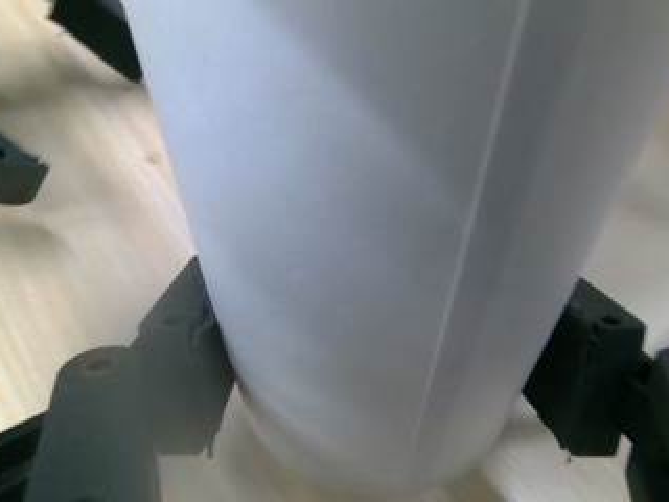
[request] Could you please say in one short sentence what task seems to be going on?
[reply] A gripper seems to be grasping or lining up with a pale, rounded object that narrows toward one end.
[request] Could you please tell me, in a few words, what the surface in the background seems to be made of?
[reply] Light-coloured wood
[request] How far back from the spot at (212, 164) is the spot at (151, 335) along the optical axis? Give it in centimetres. Say it as you would aloud.
[reply] Two centimetres.
[request] does the cup seen at (356, 210) sit further than 3 centimetres away from the lens
[reply] Yes.
[request] Distance of the cup seen at (356, 210) relative to the spot at (151, 335)? Give it in centimetres. Say it as you would aloud.
[reply] Four centimetres.
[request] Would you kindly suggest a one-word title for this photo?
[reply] Grasp
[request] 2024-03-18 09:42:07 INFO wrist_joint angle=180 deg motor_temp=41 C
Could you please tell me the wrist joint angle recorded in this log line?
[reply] The recorded wrist joint angle is 180 degrees.
